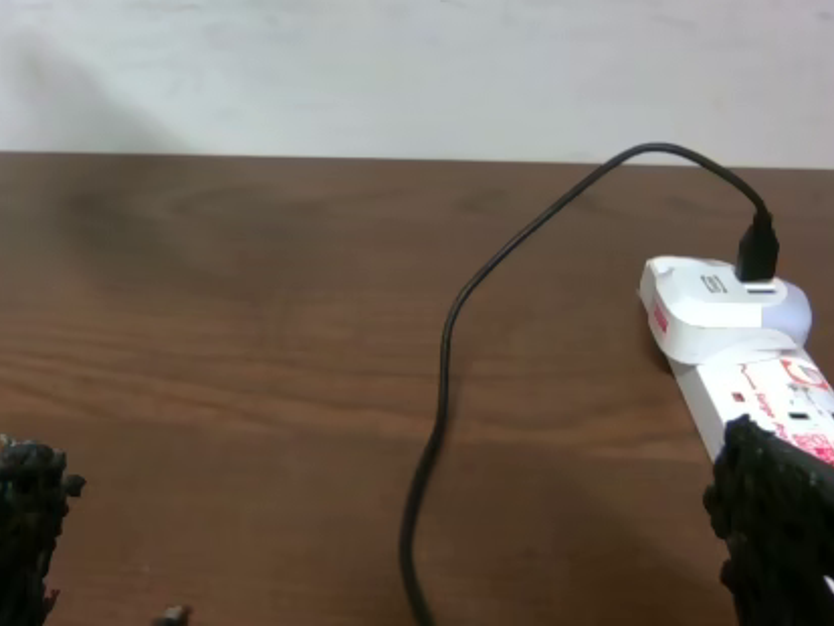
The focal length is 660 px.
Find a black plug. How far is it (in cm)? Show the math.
Position in the image: (760, 245)
Endpoints: (753, 281), (764, 213)
Size in pixels = sqrt((764 - 753)^2 + (281 - 213)^2) = 69 px
Actual size ≈ 3.4 cm
Distance = focal length * actual size / size in pixels = 660 * 3.4 / 69 = 32.5 cm
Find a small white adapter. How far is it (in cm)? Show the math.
Position in the image: (727, 324)
Endpoints: (697, 428), (815, 365)
Size in pixels = sqrt((815 - 697)^2 + (428 - 365)^2) = 134 px
Actual size ≈ 6.6 cm
Distance = focal length * actual size / size in pixels = 660 * 6.6 / 134 = 32.5 cm
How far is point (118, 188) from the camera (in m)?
0.584
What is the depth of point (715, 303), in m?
0.316
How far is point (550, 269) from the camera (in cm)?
44.8
